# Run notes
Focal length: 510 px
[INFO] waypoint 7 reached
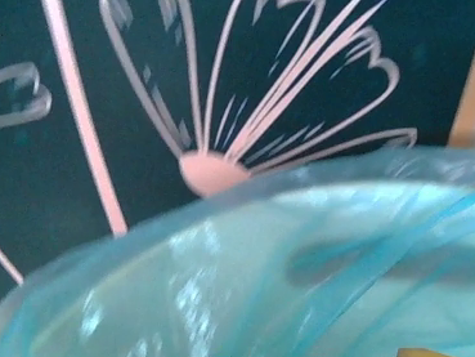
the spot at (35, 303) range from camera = 6 inches
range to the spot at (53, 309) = 6 inches
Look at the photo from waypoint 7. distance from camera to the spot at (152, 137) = 10 inches
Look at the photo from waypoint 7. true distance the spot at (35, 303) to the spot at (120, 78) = 5 inches
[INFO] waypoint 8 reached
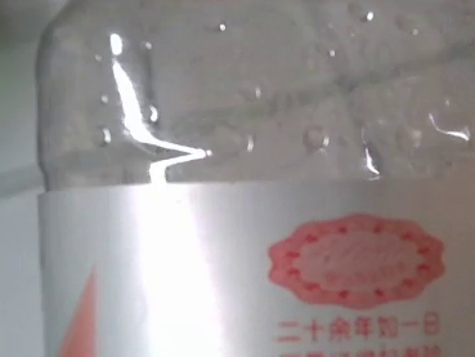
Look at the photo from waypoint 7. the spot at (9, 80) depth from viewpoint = 10 inches
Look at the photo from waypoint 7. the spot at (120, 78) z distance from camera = 9 inches
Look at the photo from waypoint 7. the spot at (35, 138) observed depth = 10 inches
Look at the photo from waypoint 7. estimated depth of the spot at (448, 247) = 8 inches
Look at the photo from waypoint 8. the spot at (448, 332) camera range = 2 inches
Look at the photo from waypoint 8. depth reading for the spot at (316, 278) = 2 inches
